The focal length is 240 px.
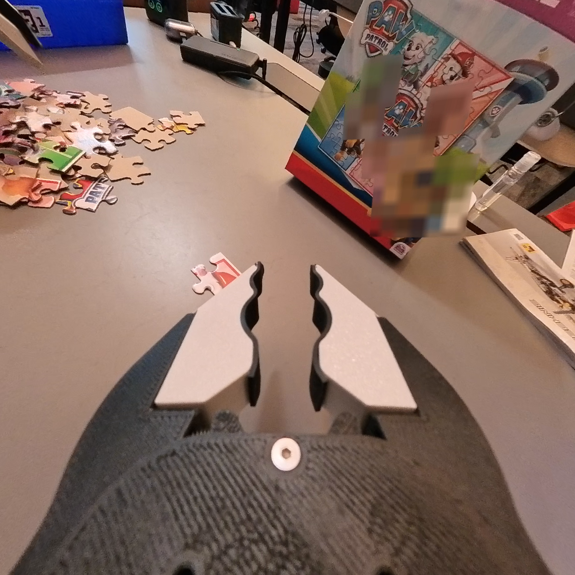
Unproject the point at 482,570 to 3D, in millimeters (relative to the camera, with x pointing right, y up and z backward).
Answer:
(30, -43, -37)

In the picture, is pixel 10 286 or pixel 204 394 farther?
pixel 10 286

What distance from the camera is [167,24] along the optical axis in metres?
0.45

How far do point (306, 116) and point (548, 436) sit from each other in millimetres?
519

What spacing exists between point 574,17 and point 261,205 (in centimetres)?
26.2

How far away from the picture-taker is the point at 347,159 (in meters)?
0.26

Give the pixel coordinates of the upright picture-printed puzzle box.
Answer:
(404, 124)

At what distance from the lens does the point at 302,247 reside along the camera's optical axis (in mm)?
258

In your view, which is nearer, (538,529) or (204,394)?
(204,394)

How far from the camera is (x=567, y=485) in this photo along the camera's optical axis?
0.608 ft

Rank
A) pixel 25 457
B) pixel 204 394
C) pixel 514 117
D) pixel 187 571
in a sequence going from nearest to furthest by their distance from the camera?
pixel 187 571, pixel 204 394, pixel 25 457, pixel 514 117

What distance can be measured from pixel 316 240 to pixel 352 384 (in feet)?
0.71

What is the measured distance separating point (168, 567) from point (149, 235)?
0.764 ft

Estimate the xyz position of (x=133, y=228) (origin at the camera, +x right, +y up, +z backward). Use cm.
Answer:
(-14.2, 5.4, -22.2)

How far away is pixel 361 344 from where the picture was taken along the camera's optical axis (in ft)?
0.27

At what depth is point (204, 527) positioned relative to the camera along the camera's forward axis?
0.04m

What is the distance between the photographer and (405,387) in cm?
6.7

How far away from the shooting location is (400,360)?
0.246 feet
